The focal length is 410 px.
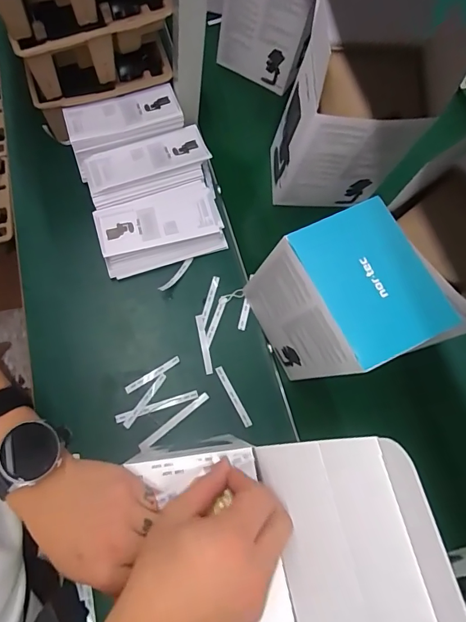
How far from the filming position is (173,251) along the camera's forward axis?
2.057 feet

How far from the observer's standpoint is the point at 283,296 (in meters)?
0.499

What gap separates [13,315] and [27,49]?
3.258 ft

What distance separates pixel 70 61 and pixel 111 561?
2.128 feet

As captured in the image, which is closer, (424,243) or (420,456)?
(424,243)

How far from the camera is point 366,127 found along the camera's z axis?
500 millimetres

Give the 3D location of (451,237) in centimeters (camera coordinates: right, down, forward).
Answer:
(23.1, -8.6, 48.2)

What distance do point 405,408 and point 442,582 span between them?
56.6cm

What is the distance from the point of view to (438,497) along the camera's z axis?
2.540ft

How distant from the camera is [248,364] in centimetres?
61.8

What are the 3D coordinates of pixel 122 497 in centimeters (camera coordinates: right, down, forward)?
(-9.0, 14.1, 33.2)

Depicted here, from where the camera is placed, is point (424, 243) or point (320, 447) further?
point (424, 243)

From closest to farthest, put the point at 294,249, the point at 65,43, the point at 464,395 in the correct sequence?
the point at 294,249 → the point at 65,43 → the point at 464,395

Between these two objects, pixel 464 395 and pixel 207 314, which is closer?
pixel 207 314

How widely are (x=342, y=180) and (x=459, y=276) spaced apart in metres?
0.234

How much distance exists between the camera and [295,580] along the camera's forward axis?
355mm

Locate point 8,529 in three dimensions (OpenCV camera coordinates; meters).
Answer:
(-0.193, 0.181, 0.348)

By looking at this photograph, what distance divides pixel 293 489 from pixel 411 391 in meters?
0.533

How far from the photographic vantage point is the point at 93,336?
1.963ft

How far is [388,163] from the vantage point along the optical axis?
59.1 cm

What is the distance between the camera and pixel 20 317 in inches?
50.54

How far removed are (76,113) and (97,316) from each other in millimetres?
324

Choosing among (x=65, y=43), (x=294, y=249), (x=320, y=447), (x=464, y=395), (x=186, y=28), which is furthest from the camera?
(x=464, y=395)
